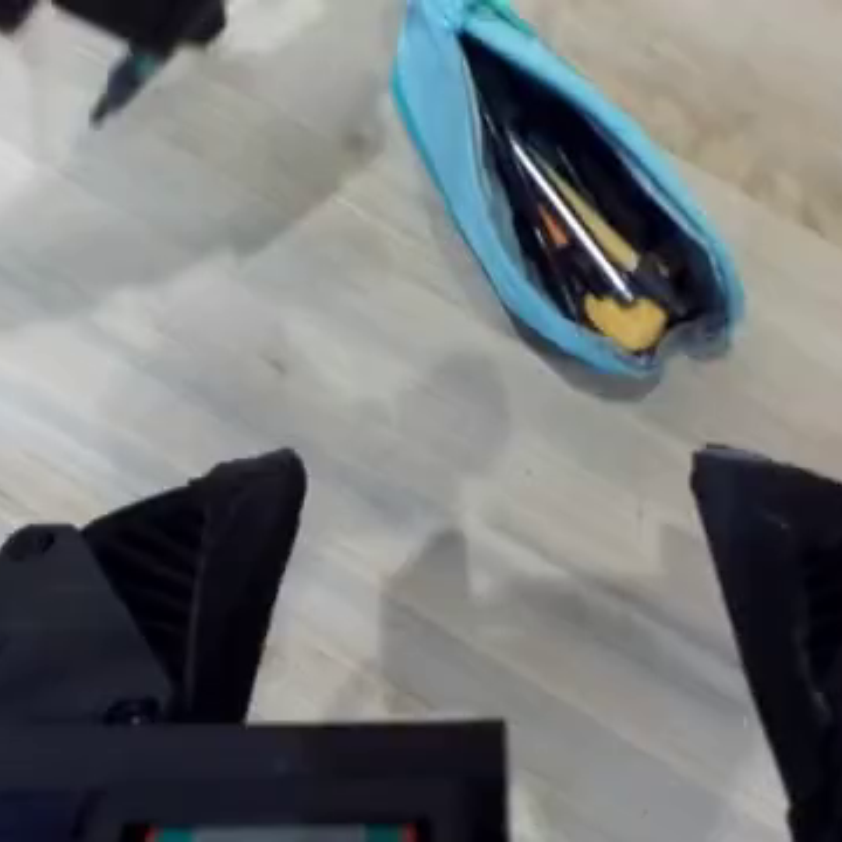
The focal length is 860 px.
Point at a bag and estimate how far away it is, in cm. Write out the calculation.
Location: (599, 249)
Endpoints: (468, 241), (637, 126)
Span in the image = √((637 - 468)² + (241 - 126)²) = 204 px
Real span ≈ 9.6 cm
Distance = focal length · real span / span in the image = 860 · 9.6 / 204 = 40.5 cm
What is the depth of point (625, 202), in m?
0.43
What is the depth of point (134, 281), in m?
0.46
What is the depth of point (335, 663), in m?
0.43
